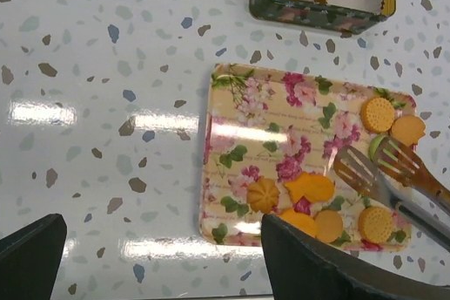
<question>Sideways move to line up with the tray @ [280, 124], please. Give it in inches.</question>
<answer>right: 5 in</answer>
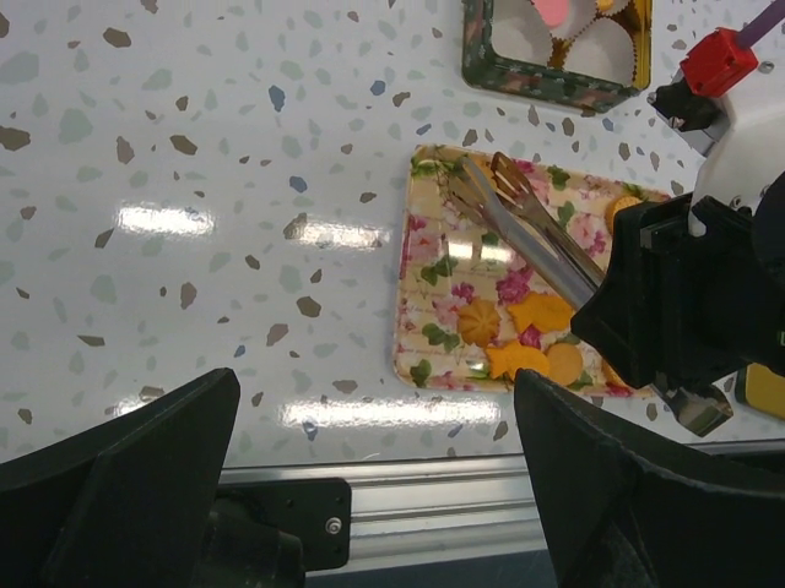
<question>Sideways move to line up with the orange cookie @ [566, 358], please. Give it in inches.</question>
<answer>right: 7 in</answer>
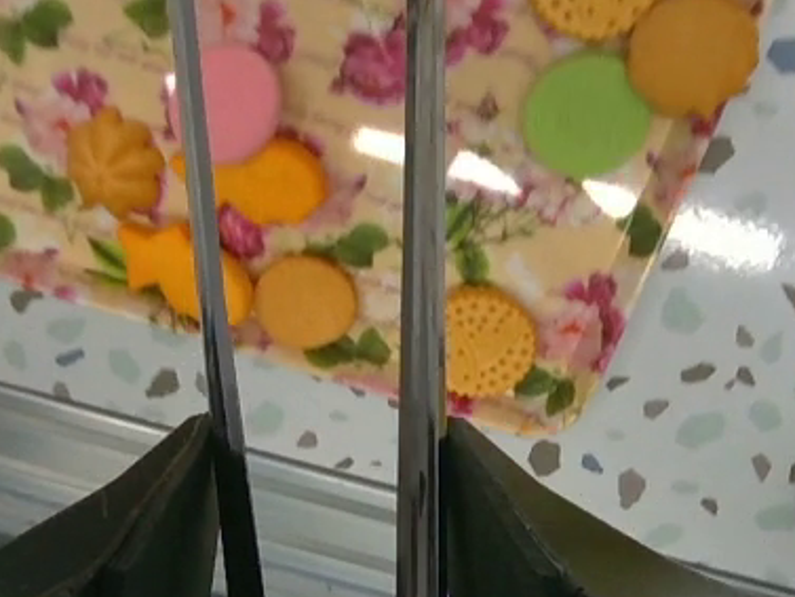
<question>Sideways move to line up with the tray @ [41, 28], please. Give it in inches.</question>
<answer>left: 4 in</answer>
